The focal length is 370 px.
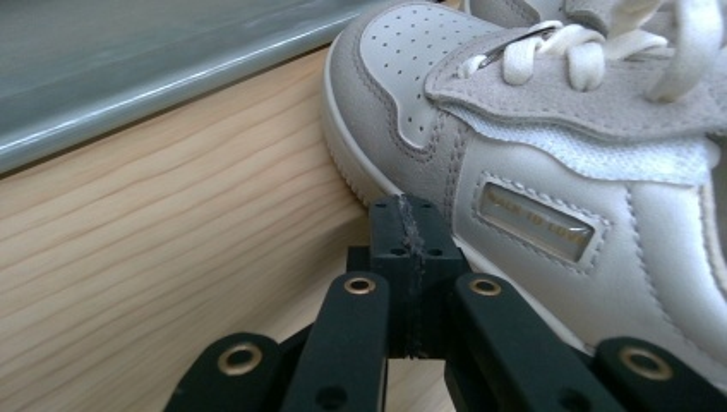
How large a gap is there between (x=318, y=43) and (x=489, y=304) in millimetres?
134

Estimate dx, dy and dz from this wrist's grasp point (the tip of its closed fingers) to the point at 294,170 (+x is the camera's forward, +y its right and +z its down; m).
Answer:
(0.016, -0.034, -0.020)

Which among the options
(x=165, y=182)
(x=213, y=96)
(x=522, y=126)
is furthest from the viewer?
(x=213, y=96)

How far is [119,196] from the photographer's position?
11.5 centimetres

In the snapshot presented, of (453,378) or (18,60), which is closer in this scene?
(453,378)

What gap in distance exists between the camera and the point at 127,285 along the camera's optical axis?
4.05 inches

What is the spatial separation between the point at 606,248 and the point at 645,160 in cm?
2.2

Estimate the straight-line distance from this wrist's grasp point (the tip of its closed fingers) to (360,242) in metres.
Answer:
0.013

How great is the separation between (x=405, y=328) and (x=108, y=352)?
0.077 metres

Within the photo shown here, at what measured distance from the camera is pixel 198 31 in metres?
0.151

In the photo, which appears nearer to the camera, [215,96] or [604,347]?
[604,347]

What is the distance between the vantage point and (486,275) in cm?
7.4

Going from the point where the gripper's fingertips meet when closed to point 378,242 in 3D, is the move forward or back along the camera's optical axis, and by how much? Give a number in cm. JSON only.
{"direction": "back", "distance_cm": 3.3}

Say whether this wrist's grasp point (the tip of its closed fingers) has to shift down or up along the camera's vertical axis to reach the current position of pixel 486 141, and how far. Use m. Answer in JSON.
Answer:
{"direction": "up", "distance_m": 0.023}

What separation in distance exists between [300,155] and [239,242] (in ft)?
0.126

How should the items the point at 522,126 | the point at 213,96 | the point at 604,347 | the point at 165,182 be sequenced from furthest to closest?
the point at 213,96, the point at 165,182, the point at 522,126, the point at 604,347

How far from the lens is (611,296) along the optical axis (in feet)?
0.278

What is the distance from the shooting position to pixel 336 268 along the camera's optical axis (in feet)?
0.375

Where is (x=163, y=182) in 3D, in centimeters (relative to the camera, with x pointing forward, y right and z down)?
(12.0, -6.5, -0.8)

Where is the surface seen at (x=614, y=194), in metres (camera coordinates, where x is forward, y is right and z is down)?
(0.086, 0.058, -0.003)

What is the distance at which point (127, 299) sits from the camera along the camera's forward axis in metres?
0.101

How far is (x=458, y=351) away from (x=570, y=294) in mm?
33

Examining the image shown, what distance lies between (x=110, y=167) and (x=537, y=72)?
13.1 centimetres

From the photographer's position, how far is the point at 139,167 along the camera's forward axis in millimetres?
122

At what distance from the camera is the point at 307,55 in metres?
0.159

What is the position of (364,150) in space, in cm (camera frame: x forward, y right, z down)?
(10.7, 0.0, -1.6)

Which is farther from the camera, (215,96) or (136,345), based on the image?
(215,96)
